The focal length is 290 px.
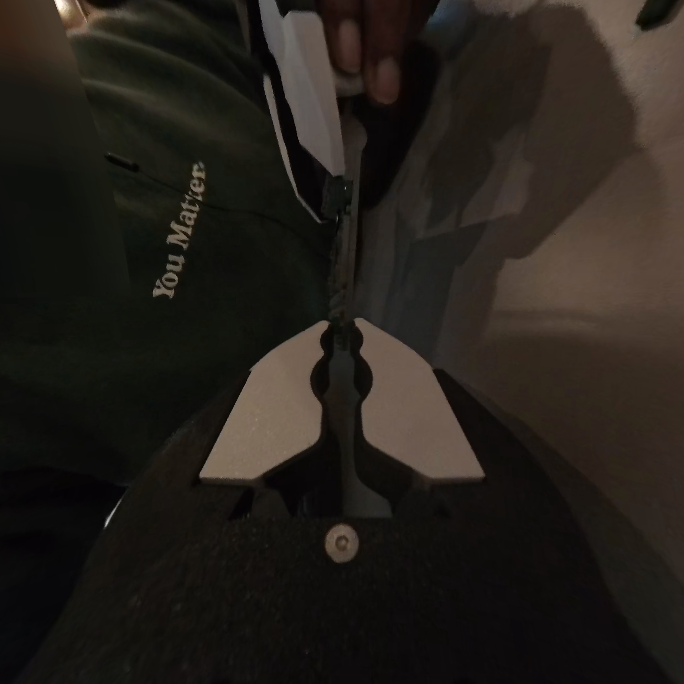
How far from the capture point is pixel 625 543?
73mm

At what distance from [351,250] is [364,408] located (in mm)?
86

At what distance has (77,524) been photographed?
0.216 meters

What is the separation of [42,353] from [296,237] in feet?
0.690

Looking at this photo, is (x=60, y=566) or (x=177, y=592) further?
(x=60, y=566)

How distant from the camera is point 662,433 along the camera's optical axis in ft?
0.234

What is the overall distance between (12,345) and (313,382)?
0.240m

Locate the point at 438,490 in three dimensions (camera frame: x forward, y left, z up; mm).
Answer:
(62, -21, -32)

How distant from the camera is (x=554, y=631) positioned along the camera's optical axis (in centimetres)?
4.0

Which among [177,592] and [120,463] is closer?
[177,592]

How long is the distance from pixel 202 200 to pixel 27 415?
0.671 feet

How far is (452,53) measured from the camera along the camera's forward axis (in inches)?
8.02

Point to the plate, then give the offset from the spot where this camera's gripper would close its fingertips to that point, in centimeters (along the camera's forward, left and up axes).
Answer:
(346,259), offset (-0.4, -0.2, 3.2)

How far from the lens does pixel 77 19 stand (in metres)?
2.398

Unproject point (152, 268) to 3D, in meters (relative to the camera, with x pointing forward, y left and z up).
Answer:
(0.228, 0.151, 0.058)

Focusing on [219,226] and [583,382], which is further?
[219,226]

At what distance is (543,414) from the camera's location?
98 mm

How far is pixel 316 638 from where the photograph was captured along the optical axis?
0.040 meters
